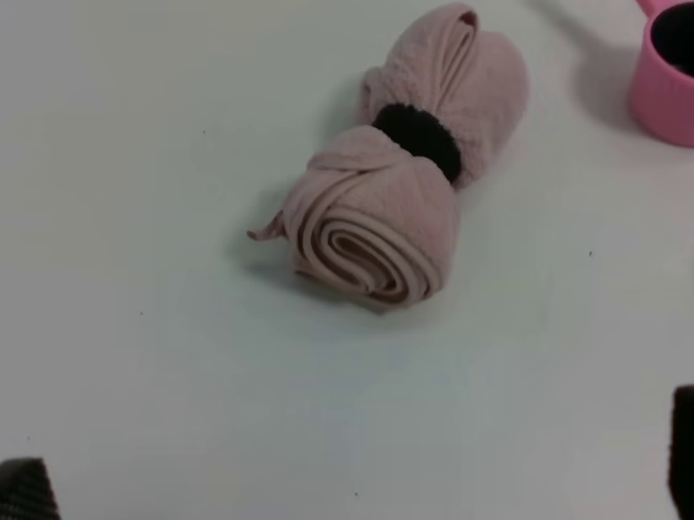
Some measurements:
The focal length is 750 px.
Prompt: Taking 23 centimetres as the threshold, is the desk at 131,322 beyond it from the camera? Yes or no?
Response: yes

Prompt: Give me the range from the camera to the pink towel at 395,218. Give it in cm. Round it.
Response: 40

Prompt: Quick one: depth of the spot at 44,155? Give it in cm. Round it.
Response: 52

